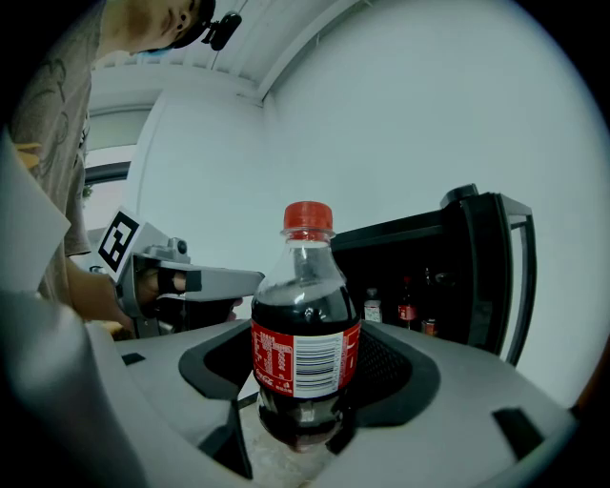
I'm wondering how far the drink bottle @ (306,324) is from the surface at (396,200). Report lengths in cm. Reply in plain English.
About 58.9 cm apart.
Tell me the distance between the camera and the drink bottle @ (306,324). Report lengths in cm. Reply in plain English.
Approximately 6.9 cm.
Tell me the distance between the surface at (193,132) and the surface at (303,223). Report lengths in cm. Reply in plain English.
126.5 cm
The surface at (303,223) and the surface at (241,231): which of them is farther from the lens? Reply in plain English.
The surface at (241,231) lies farther out.
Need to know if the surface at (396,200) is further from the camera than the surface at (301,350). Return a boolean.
true
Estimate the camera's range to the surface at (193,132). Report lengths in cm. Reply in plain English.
Estimated at 70.7 cm.
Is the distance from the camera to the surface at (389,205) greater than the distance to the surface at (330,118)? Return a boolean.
false
